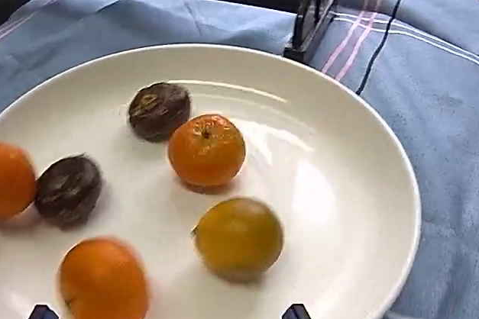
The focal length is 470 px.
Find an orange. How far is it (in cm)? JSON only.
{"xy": [102, 283], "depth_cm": 18.8}
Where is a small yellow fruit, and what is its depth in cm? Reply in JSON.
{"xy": [238, 235], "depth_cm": 20.7}
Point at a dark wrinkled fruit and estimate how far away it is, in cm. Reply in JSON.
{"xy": [158, 107], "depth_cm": 29.2}
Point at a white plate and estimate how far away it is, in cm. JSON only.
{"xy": [323, 159], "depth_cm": 27.7}
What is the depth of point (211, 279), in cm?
22.9
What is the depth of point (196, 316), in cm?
21.5
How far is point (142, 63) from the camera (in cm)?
33.0
